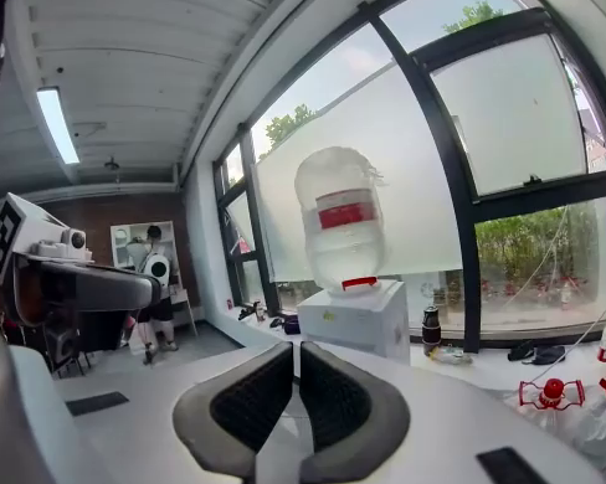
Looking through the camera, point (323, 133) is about 4.3 ft away.
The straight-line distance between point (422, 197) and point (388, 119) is 1.7 ft.
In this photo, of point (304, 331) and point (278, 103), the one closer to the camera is point (304, 331).
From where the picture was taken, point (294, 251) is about 5.4 ft away.
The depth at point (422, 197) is 3.0 ft.
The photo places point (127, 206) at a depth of 8.1 ft.
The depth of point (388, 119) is 3.2 ft.
